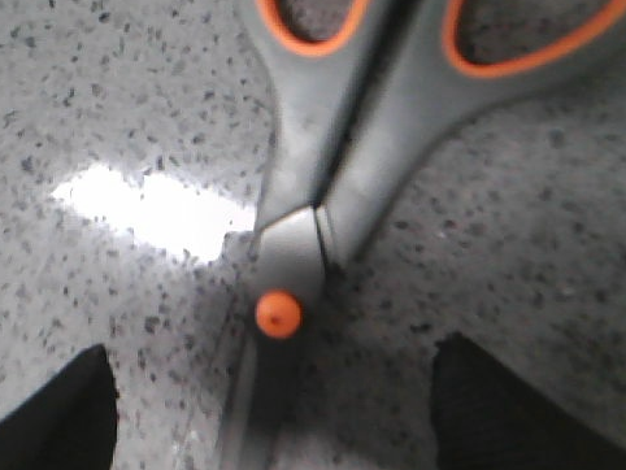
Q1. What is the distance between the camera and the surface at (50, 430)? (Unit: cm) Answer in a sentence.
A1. The camera sees the surface at (50, 430) at a depth of 8.4 centimetres.

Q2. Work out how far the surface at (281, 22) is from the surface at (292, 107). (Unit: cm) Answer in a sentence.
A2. From the surface at (281, 22) to the surface at (292, 107) it is 1.9 centimetres.

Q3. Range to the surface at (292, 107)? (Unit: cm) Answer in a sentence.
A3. Seen from the camera, the surface at (292, 107) lies at a depth of 13.8 centimetres.

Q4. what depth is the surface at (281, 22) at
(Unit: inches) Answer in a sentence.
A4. From the lens, the surface at (281, 22) is about 5.5 inches away.

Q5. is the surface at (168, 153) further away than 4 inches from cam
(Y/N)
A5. Y.

